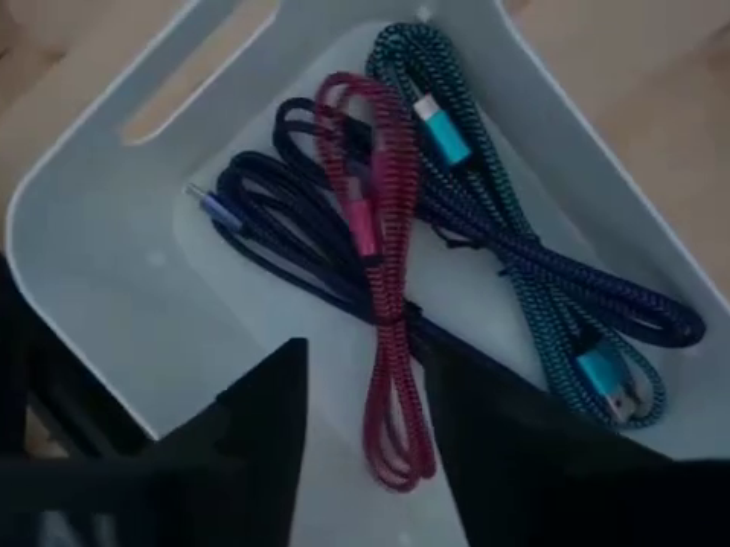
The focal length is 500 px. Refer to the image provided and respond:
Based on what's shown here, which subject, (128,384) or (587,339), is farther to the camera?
(587,339)

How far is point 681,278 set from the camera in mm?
150

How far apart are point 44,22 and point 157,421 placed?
0.166m

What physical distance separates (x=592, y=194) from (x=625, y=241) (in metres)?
0.019

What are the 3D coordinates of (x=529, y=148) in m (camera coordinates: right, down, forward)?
(0.057, -0.044, 0.179)

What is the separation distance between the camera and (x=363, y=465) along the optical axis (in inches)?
8.64

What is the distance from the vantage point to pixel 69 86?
19.1cm

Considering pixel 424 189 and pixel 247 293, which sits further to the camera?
pixel 247 293

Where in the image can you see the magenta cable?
[374, 261]

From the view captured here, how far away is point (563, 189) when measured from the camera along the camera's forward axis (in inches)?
7.14

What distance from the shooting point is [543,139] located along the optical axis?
16.3 cm

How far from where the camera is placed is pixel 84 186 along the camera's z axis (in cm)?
13.6

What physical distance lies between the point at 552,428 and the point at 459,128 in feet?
0.404

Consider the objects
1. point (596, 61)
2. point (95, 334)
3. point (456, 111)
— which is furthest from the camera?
point (596, 61)

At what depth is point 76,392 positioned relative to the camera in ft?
0.668

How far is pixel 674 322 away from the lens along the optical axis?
0.152m

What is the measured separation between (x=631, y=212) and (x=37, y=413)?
0.785 feet

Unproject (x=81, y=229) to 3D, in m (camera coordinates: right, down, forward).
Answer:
(-0.084, -0.013, 0.139)
